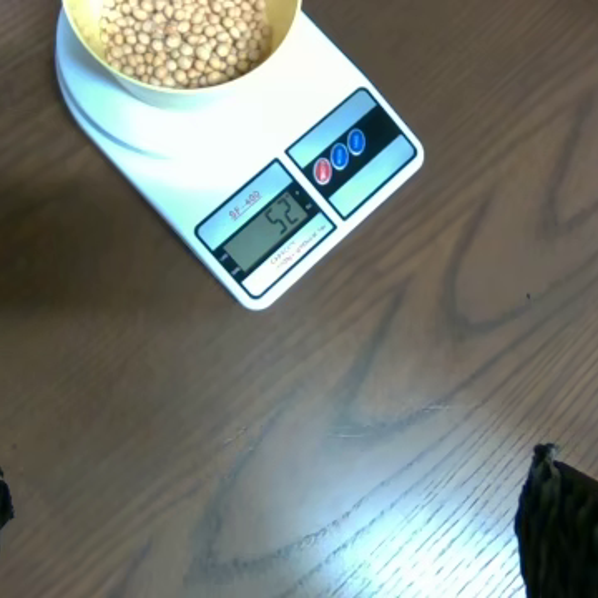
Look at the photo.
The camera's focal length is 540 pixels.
- How far in front of the end effector tip, along its axis, is the scale located at (x=279, y=198)?
Options: 0.093 m | 0.151 m | 0.245 m
- 0.245 m
- How far is the scale located at (x=279, y=198) displaced sideways from the gripper fingers?
- 0.009 m to the right
